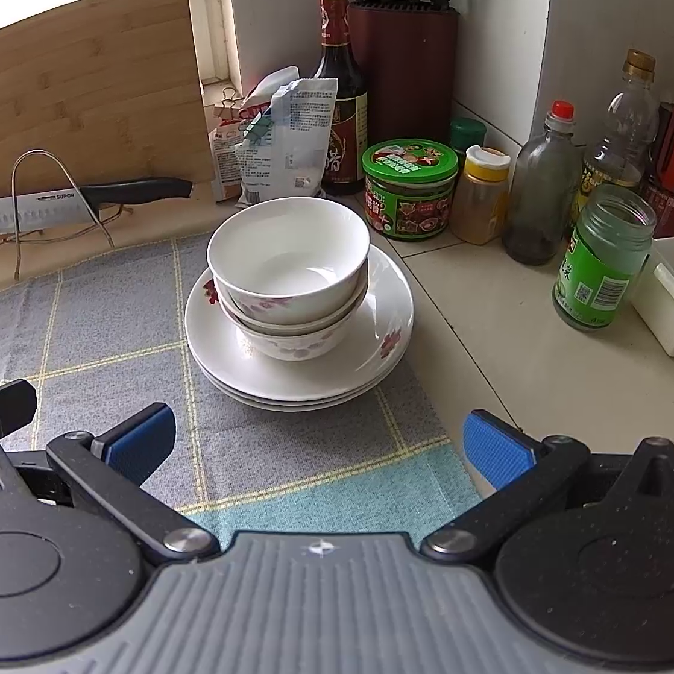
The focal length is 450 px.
> If the green-labelled jar at column 601, row 260 tows the knife block at column 402, row 69 behind it, which way is the pair heading in the image, right or left?
right
> If the green-lidded jar at column 408, row 189 were pushed straight toward the green-labelled jar at column 601, row 260, which way would it move from the camera's view, left or right?
right
> If the grey checked cloth at column 107, row 327 were pushed directly toward the centre of the photo, which way would it move in the image, left or right?
right
